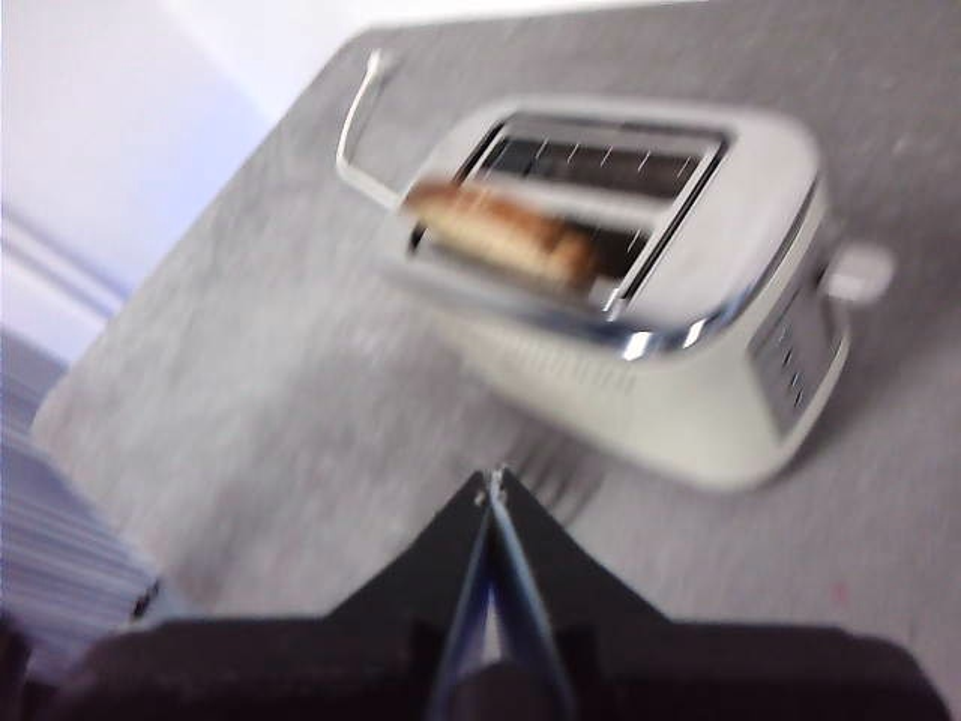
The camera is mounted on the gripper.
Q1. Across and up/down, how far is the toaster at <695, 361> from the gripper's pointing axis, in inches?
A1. Right 3.5 inches, then down 1.4 inches.

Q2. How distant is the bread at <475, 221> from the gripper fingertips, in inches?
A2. About 10.1 inches.

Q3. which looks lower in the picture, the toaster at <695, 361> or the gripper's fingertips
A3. The gripper's fingertips.

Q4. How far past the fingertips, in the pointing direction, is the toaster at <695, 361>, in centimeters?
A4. About 17.2 centimeters.

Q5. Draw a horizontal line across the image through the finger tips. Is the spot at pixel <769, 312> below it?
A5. No.

